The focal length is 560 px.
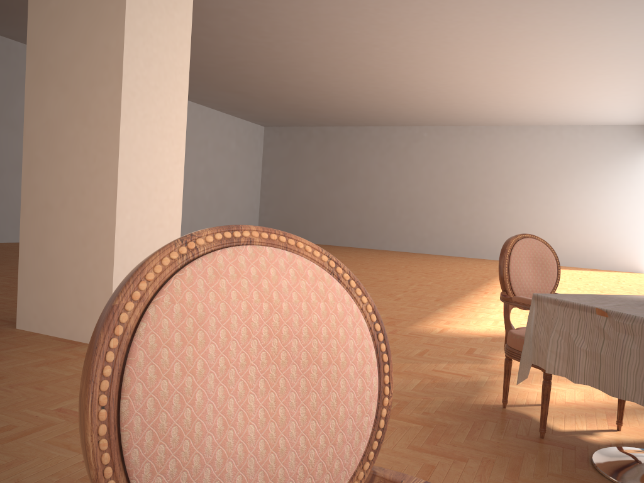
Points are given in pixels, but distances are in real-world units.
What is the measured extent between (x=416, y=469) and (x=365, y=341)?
5.41ft

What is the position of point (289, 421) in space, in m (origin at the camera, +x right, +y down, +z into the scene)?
(-0.04, 0.20, 0.65)

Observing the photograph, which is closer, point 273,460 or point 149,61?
point 273,460

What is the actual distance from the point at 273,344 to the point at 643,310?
6.33 ft

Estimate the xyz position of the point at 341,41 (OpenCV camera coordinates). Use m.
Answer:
(0.33, -3.59, 9.70)

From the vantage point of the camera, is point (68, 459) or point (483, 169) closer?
point (68, 459)

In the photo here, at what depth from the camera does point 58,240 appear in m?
3.81

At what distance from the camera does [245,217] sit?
19.3 metres

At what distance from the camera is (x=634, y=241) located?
49.9 ft

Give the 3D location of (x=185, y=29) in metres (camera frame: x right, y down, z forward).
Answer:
(-0.99, -1.59, 4.04)

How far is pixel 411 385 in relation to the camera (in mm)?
3253

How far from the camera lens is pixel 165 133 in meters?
3.95

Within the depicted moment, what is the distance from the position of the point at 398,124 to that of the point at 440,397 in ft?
50.5

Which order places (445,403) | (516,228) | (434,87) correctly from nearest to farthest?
(445,403)
(434,87)
(516,228)

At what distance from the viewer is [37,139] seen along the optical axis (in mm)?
3866

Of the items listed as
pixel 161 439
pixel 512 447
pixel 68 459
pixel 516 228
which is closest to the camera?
pixel 161 439

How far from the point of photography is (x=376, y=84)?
1258cm

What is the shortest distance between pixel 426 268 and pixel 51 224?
9.09 metres

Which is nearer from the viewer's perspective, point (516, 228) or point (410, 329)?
point (410, 329)

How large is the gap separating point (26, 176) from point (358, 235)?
1495 cm

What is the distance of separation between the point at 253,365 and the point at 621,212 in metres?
16.9

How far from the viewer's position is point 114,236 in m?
3.60

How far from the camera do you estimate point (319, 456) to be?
26.4 inches
